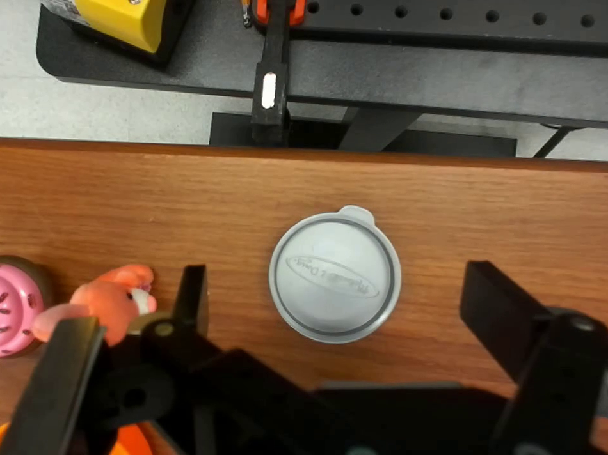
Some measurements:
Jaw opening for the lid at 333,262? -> Around 68 millimeters across.
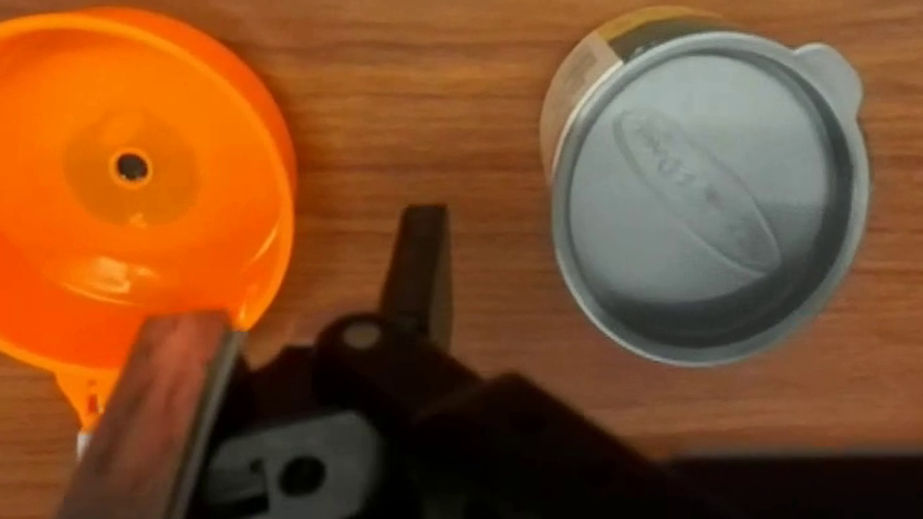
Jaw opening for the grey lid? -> Around 64 millimeters across.
